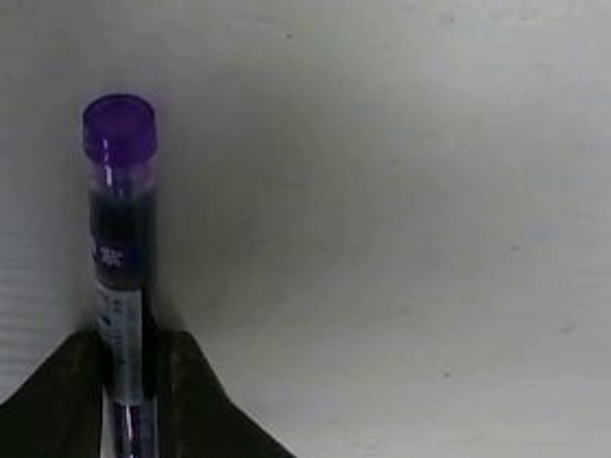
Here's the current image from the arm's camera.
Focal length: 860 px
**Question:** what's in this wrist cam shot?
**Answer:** A slim pen-like tube with a purple cap and a dark, labelled body sits between two dark gripper fingers over a pale surface.

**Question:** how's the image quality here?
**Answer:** Dim, soft and a bit blurry

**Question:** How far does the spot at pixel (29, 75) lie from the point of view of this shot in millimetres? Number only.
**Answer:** 103

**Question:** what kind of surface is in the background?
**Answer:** It's a plain, pale greyish surface with small dark specks and scuffs.

